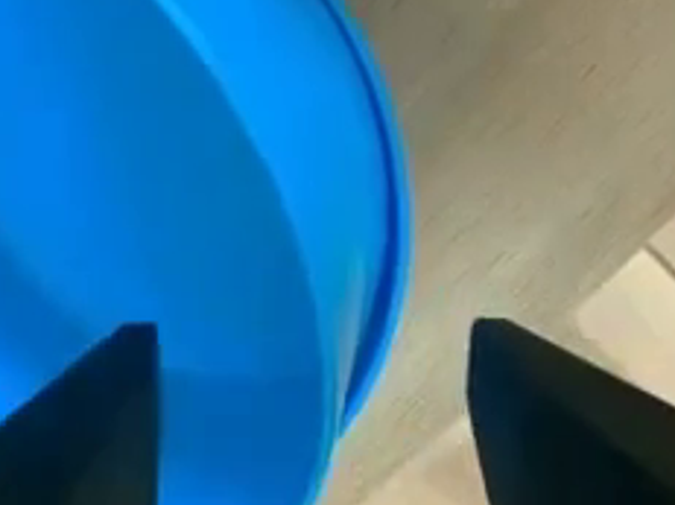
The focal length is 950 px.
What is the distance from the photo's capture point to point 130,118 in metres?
0.166

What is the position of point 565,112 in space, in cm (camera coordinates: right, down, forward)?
(4.0, -2.5, 17.4)

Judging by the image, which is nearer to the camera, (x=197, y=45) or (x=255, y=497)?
(x=197, y=45)

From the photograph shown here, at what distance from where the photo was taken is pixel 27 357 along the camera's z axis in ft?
0.588

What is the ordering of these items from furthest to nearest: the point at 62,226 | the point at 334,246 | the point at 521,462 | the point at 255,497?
the point at 62,226, the point at 255,497, the point at 334,246, the point at 521,462

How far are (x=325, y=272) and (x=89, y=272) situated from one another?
0.076m

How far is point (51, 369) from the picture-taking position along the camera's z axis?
18.0 centimetres

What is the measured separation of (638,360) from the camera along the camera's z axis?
1.104 ft

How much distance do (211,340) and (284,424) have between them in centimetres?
2.5

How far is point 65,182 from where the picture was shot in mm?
174

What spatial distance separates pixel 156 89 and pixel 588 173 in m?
0.079

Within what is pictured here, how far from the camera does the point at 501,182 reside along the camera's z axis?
0.180m

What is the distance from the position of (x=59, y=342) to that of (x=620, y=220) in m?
0.108

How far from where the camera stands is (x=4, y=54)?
0.165 meters

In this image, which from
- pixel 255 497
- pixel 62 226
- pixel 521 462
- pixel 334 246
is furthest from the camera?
pixel 62 226

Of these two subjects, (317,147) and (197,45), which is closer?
(197,45)

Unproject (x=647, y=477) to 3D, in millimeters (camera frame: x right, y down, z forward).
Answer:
(23, 17, 74)

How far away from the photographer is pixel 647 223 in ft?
0.582

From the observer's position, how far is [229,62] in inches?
4.22

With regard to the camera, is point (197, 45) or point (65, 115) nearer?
point (197, 45)

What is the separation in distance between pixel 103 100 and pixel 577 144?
8.5cm

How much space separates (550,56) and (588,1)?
0.037 ft

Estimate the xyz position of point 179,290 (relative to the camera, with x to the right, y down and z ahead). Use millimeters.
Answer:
(-29, 7, 174)
